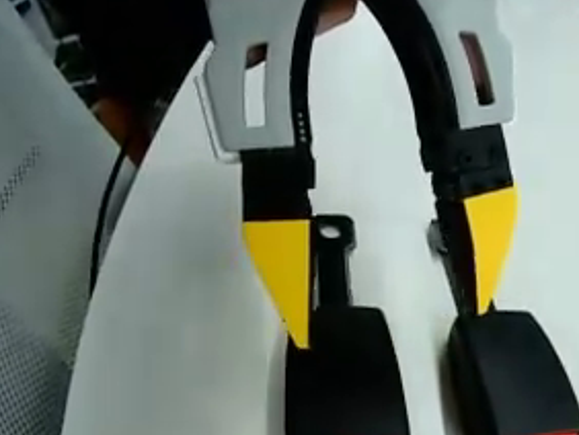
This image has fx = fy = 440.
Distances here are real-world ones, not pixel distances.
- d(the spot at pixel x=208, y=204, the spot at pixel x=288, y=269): 0.175 m
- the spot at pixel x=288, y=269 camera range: 0.142 m
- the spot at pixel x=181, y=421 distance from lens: 0.190 m
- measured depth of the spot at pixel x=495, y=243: 0.145 m
